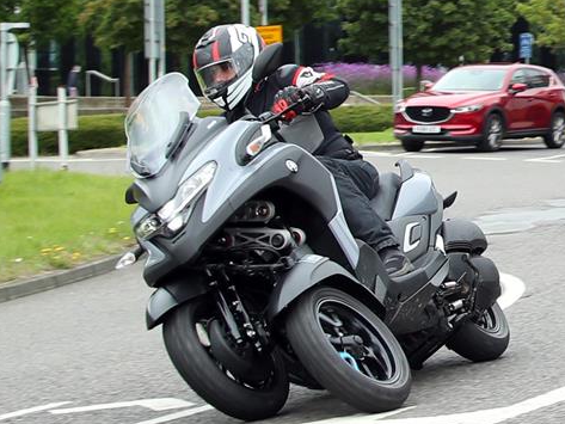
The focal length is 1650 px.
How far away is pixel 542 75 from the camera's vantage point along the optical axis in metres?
33.8

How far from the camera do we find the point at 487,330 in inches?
315

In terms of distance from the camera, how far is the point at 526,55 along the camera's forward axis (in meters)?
49.6

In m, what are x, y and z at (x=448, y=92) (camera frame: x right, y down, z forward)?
(3.26, -2.34, 32.38)

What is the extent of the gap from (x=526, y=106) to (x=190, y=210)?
2704 cm

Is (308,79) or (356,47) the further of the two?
(356,47)

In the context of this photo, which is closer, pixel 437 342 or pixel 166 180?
pixel 166 180

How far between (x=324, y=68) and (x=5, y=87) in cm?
4328

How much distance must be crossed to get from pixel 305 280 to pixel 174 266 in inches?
19.7

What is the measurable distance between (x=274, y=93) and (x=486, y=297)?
1617mm

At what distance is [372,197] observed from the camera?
7.30 meters

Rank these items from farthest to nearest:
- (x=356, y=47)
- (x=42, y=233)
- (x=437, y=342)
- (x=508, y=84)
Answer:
1. (x=356, y=47)
2. (x=508, y=84)
3. (x=42, y=233)
4. (x=437, y=342)

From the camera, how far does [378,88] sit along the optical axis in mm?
64269

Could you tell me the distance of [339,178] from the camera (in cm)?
694

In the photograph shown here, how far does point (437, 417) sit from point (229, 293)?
95 cm

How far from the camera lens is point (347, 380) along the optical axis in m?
6.27

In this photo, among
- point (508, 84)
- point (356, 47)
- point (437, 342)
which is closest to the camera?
point (437, 342)

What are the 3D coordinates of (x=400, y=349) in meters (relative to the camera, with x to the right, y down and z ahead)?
(0.48, 0.56, 6.74)

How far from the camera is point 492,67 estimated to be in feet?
109

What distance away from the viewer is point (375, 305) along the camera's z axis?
670 centimetres

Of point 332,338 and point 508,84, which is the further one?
point 508,84

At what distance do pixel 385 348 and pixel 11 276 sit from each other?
6.95 m

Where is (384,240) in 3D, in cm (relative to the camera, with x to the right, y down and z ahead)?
(43, 12, 697)
